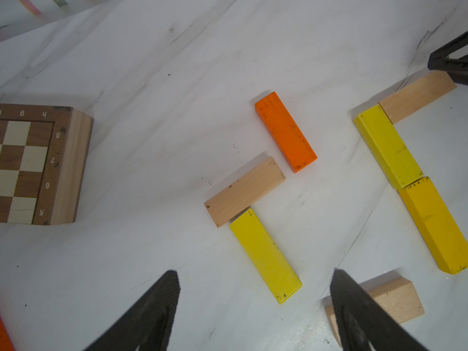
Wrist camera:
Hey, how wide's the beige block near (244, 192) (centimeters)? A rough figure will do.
3 centimeters
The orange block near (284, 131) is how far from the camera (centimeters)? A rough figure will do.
22 centimeters
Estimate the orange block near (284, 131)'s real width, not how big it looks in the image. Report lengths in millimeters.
31 millimeters
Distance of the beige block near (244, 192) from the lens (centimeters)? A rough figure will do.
21 centimeters
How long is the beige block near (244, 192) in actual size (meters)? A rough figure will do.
0.09 meters
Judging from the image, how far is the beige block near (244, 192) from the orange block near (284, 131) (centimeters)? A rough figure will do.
8 centimeters
